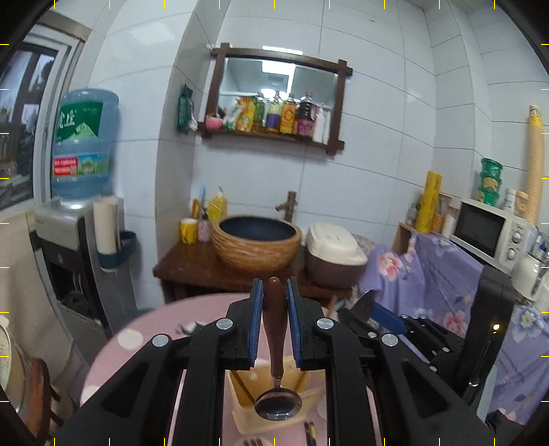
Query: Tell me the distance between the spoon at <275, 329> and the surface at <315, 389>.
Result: 20 centimeters
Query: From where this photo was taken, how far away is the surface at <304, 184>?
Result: 110 centimeters
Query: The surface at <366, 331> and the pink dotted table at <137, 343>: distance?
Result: 50 centimeters
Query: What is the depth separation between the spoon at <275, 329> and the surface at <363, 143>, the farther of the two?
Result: 92 centimeters
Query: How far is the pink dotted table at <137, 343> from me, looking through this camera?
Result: 37 centimeters
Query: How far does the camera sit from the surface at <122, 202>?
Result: 67 centimeters
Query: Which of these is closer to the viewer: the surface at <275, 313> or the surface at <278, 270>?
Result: the surface at <275, 313>
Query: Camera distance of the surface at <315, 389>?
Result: 22 centimeters
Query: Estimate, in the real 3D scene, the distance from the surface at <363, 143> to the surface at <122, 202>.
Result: 122 centimeters
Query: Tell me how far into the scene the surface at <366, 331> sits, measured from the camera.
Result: 15 centimeters
